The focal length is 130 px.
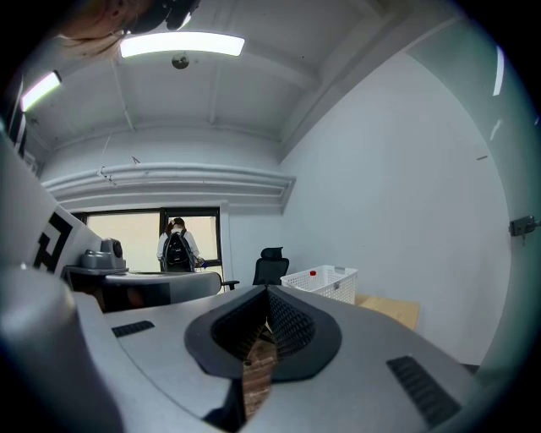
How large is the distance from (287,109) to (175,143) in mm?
2002

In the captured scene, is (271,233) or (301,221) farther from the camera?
(271,233)

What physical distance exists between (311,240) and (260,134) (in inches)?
84.48

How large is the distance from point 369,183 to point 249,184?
1.525 m

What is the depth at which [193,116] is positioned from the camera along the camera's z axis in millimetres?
1644

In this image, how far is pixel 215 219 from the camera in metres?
1.960

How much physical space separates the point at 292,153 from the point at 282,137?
71.7cm

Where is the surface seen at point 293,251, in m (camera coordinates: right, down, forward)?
(0.365, 0.461, 1.893)

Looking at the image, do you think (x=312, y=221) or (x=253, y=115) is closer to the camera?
(x=312, y=221)

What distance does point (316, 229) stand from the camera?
1.485 metres

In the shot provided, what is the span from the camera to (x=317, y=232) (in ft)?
4.849

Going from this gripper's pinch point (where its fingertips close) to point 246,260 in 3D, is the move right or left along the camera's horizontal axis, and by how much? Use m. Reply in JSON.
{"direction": "left", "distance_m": 0.336}

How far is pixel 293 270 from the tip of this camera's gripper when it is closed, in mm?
1950

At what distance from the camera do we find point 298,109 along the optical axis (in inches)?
70.30

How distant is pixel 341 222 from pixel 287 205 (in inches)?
39.25

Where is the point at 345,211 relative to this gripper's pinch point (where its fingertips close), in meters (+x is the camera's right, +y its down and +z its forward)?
(0.743, -0.152, 1.032)

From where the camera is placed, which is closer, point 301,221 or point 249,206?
point 301,221

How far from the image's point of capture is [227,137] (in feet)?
6.324

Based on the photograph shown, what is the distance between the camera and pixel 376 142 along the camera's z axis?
0.789 m

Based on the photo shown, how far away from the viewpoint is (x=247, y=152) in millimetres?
2030

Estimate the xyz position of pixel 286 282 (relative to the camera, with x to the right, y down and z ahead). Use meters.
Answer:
(0.089, 0.313, 0.621)

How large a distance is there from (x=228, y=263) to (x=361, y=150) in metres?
2.030

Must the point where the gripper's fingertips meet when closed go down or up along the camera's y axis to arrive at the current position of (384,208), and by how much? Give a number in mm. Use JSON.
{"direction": "up", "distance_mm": 153}

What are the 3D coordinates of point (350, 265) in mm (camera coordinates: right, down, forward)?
(772, 420, 1074)

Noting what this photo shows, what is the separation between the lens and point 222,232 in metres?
1.754
